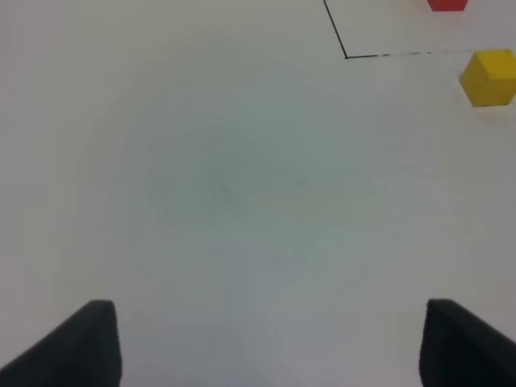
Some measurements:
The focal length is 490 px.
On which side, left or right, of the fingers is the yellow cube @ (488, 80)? right
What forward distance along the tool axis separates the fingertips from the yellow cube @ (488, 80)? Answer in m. 0.367 meters
